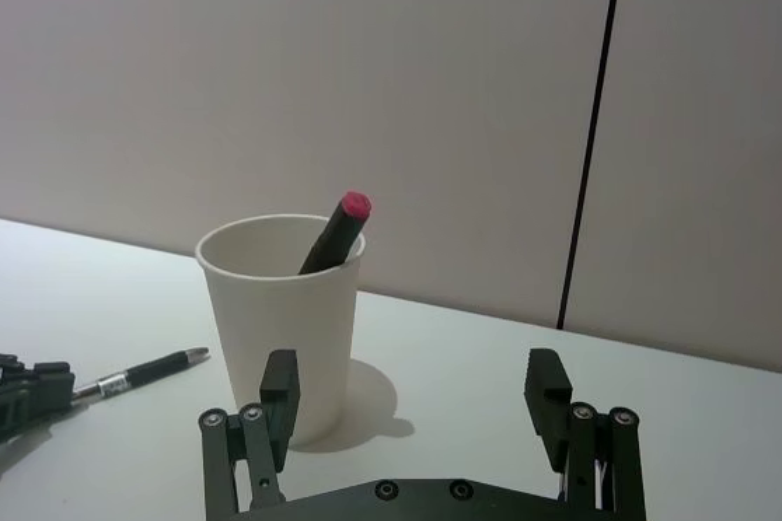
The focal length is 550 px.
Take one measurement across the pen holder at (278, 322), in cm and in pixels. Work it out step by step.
Actual size ≈ 13.1 cm
Opposite edges: (279, 214), (333, 429)
Size in the image = √((333 − 279)² + (429 − 214)²) = 222 px
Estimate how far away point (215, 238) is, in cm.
30.4
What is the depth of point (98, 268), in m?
0.519
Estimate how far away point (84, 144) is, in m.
0.544
